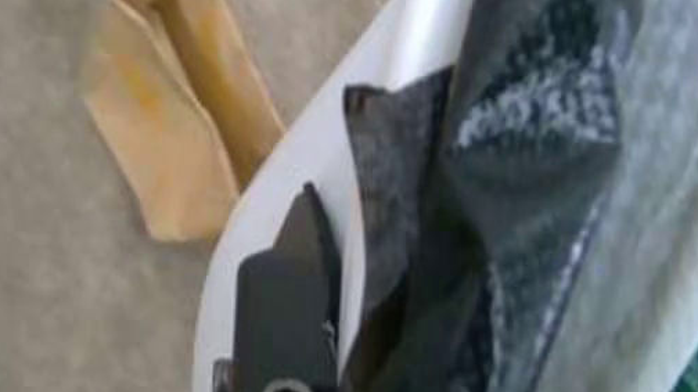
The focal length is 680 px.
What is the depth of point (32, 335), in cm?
48.7
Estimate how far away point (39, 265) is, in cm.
49.7
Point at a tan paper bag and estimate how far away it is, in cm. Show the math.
Position in the image: (177, 101)
Edge pixels: (101, 131), (250, 58)
Span in pixels = sqrt((250 - 101)^2 + (131 - 58)^2) = 166 px
Actual span: about 12.5 cm
Depth = focal length * actual span / span in pixels = 680 * 12.5 / 166 = 51.2 cm
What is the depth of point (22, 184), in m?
0.500
